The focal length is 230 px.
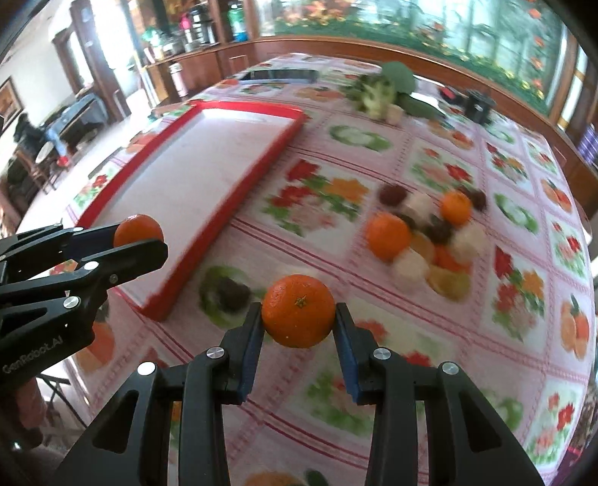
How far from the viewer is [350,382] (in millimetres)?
72

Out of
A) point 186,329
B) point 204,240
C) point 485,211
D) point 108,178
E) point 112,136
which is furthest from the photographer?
point 112,136

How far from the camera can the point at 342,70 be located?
0.44 meters

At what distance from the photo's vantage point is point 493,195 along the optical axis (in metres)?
0.22

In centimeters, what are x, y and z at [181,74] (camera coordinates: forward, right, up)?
(104.6, -73.3, 106.9)

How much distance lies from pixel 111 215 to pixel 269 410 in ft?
0.97

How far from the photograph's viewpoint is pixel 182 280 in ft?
0.57

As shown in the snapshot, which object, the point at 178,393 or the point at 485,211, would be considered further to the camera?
the point at 485,211

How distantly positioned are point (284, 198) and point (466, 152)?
0.28 meters

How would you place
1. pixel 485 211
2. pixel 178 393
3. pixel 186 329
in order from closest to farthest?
1. pixel 178 393
2. pixel 186 329
3. pixel 485 211

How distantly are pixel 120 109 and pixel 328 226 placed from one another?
12.803ft

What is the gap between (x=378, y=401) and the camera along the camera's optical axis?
0.206ft

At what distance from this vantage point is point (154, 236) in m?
0.12

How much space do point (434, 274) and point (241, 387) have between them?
0.18 m

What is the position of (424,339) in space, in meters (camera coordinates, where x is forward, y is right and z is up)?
(0.148, 0.096, -0.073)

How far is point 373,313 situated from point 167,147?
14.03 inches

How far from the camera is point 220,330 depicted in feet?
0.53

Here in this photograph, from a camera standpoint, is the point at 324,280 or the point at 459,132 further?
the point at 459,132

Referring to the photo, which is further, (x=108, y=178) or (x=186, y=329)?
(x=108, y=178)

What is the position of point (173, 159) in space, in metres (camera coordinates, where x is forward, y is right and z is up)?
(0.281, -0.177, 0.120)

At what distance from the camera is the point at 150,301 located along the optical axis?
142 millimetres

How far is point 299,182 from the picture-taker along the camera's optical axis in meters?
0.24

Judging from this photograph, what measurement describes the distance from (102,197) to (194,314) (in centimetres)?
22.6
